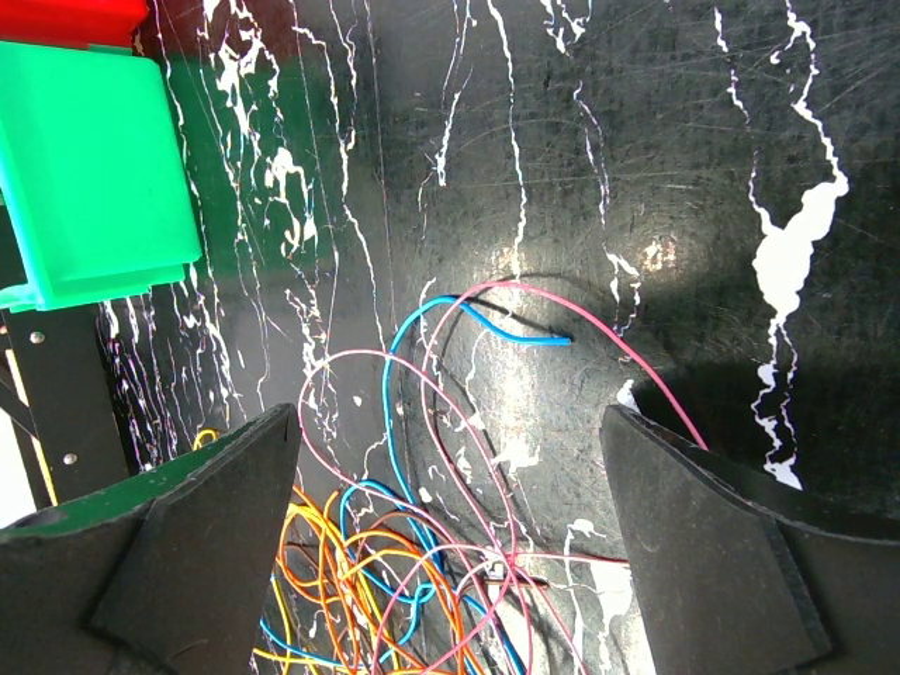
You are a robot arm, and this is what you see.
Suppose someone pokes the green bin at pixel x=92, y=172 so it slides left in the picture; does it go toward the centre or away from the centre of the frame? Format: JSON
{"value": "away from the centre"}

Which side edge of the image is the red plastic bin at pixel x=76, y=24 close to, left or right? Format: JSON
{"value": "left"}

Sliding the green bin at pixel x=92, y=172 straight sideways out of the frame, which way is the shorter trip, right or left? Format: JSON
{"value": "left"}

